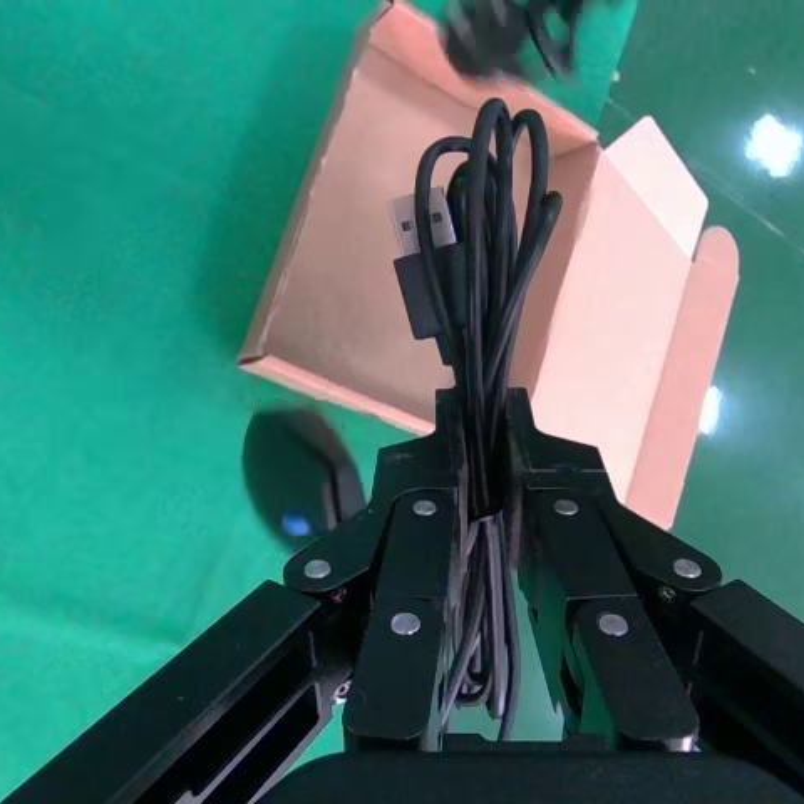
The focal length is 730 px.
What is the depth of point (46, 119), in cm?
37.9
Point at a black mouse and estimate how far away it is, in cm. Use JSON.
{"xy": [300, 468], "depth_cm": 45.4}
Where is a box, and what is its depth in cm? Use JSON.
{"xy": [630, 302], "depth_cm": 56.1}
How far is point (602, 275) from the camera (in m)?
0.540
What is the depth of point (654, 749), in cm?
7.3
